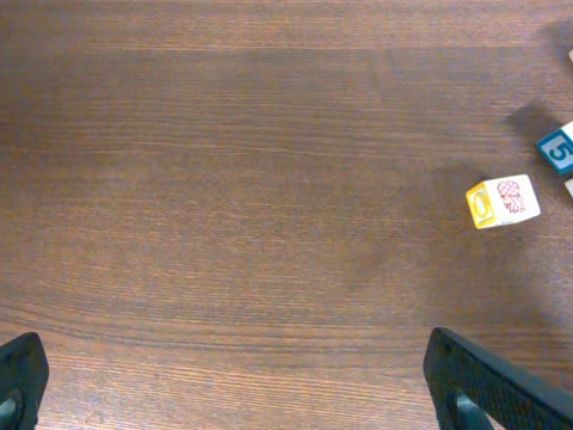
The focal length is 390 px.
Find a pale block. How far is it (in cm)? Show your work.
Position in the image: (501, 198)
Edges: (497, 179), (508, 223)
Size in pixels = sqrt((508 - 497)**2 + (223 - 179)**2) = 45 px
Real size ~ 3.2 cm
Distance from the camera = focal length * real size / size in pixels = 390 * 3.2 / 45 = 27.7 cm
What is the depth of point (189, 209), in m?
0.327
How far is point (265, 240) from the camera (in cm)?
31.3
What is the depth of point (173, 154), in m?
0.341
